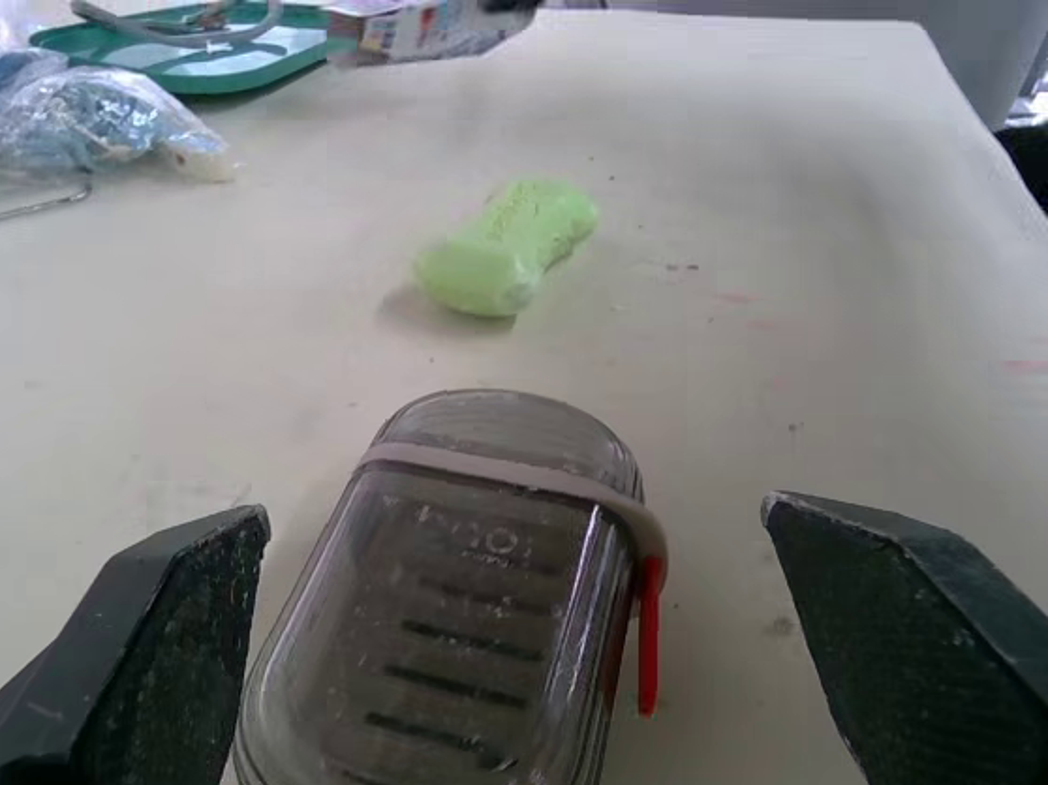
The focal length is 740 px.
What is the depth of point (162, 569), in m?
0.073
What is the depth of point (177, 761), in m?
0.069
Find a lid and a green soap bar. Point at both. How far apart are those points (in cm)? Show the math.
Lid: pixel (419, 746), depth ≈ 11.7 cm
Green soap bar: pixel (487, 271), depth ≈ 26.0 cm
Difference across the image ≈ 11.2 cm
Depth difference = 26.0 - 11.7 = 14.3 cm
Straight-line distance = √(difference across the image² + depth difference²) = √(11.2² + 14.3²) = 18.2 cm
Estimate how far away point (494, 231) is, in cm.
27.7
